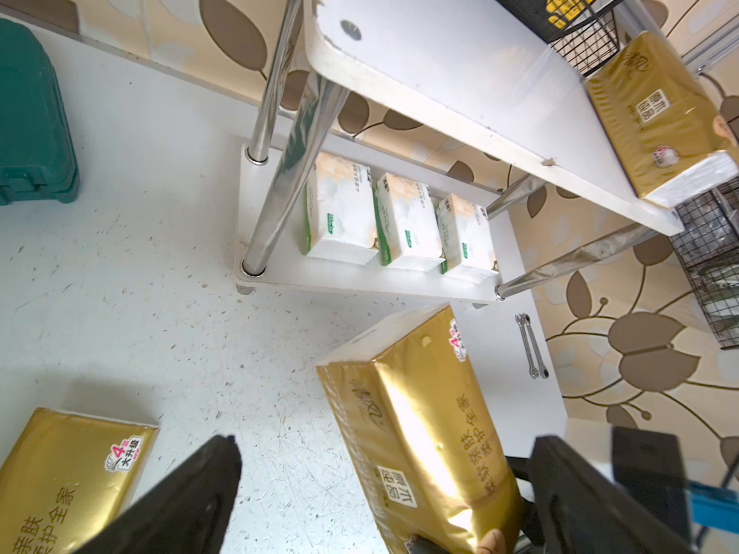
camera range to the point at (290, 442) (meters) = 0.39
camera range to the point at (415, 210) (meters) = 0.47
camera range to the point at (71, 201) (meters) = 0.37
camera range to the point at (462, 512) (meters) = 0.17
